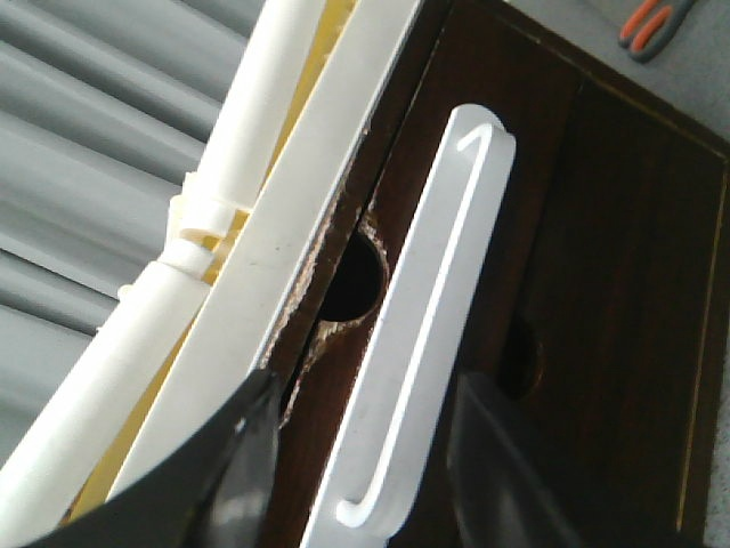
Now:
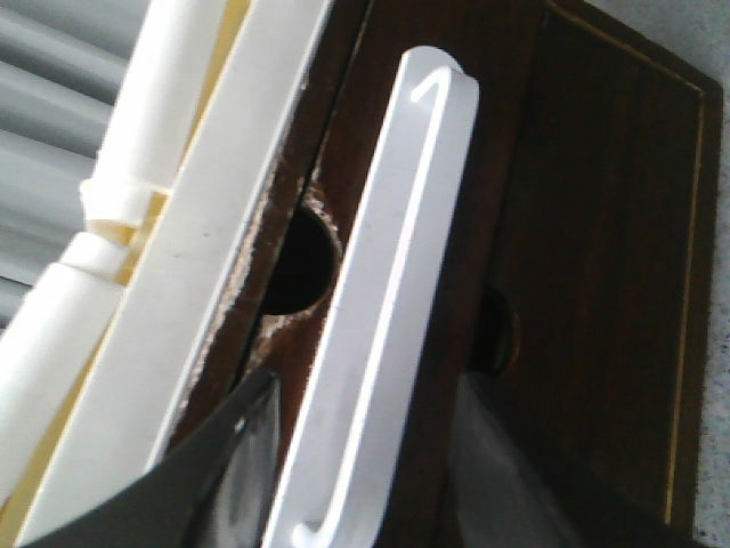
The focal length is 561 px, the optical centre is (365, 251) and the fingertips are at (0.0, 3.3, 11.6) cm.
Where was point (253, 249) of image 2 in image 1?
[316, 264]
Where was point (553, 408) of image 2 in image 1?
[570, 426]
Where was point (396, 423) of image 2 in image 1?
[430, 420]
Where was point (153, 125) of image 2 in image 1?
[241, 153]
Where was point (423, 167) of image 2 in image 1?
[464, 207]
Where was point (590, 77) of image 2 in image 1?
[620, 139]
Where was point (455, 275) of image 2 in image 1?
[487, 301]
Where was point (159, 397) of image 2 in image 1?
[232, 379]
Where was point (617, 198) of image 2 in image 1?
[640, 246]
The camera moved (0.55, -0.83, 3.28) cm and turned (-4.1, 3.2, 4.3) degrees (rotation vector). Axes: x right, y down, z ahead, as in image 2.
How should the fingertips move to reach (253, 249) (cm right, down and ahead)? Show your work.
Same point in image 1: (316, 264)
Lens distortion: small
Without the rotation = (316, 264) rotated by (4.1, -3.2, -4.3) degrees = (284, 229)
Disparity in x = 284 - 253 = 31 px
Pixels from centre = 284 - 365 = -81 px
Depth = (focal length * move right - pixels from centre * move ahead) / disparity = (561 * 0.55 - (-81) * 3.28) / 31 = (308.55 - (-265.68)) / 31 = 574.23 / 31 = 18.5 cm
Right of the camera = (x - centre x) * depth / focal length = (253 - 365) * 18.5 / 561 = -3.7 cm
Down from the camera = (y - centre y) * depth / focal length = (249 - 251) * 18.5 / 561 = -0.1 cm
From the fingertips = (right, down, depth) - fingertips = (-3.7, -0.1, 18.5) - (0.0, 3.3, 11.6) = (-3.7, -3.4, 6.9) cm
Between the fingers? no
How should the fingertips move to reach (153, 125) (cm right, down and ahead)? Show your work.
Same point in image 1: (241, 153)
Lens distortion: small
Without the rotation = (241, 153) rotated by (4.1, -3.2, -4.3) degrees = (197, 120)
Disparity in x = 197 - 153 = 44 px
Pixels from centre = 197 - 365 = -168 px
Depth = (focal length * move right - pixels from centre * move ahead) / disparity = (561 * 0.55 - (-168) * 3.28) / 44 = (308.55 - (-551.04)) / 44 = 859.59 / 44 = 19.5 cm
Right of the camera = (x - centre x) * depth / focal length = (153 - 365) * 19.5 / 561 = -7.4 cm
Down from the camera = (y - centre y) * depth / focal length = (125 - 251) * 19.5 / 561 = -4.4 cm
From the fingertips = (right, down, depth) - fingertips = (-7.4, -4.4, 19.5) - (0.0, 3.3, 11.6) = (-7.4, -7.7, 7.9) cm
Between the fingers? no
